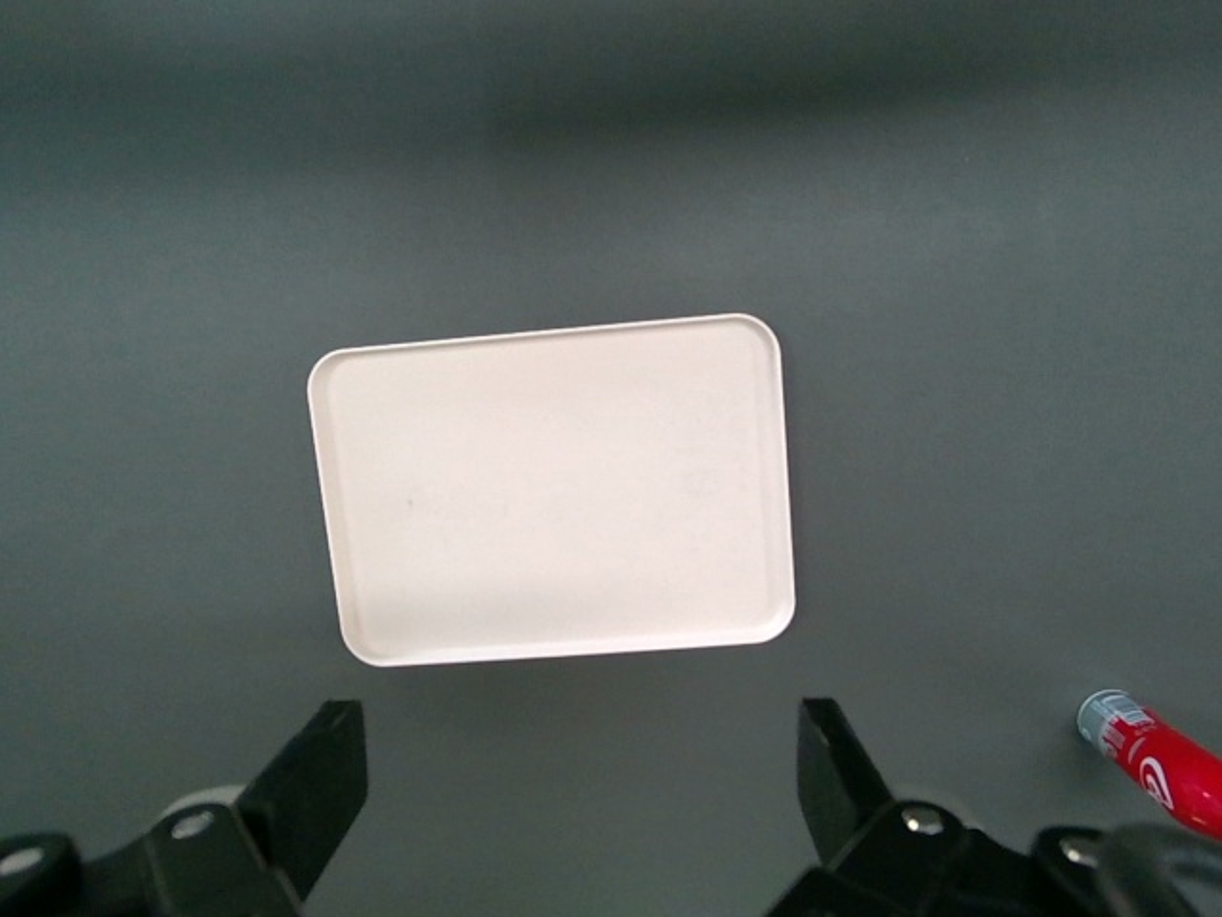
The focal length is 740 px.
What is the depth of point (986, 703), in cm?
61.4
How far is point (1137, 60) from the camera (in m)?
0.547
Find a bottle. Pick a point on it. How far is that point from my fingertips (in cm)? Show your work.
Where the fingertips would meet: at (573, 712), depth ≈ 15.5 cm
Bottle: at (1158, 749), depth ≈ 53.1 cm
Ahead = object depth − fingertip depth = 53.1 − 15.5 = 37.6 cm
Right of the fingertips ≈ 40.1 cm
Down from the fingertips ≈ 15.8 cm
Total distance = √(ahead² + right² + down²) = √(37.6² + 40.1² + 15.8²) = 57.2 cm
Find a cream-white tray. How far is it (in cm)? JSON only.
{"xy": [556, 488], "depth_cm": 60.3}
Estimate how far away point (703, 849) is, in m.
0.639
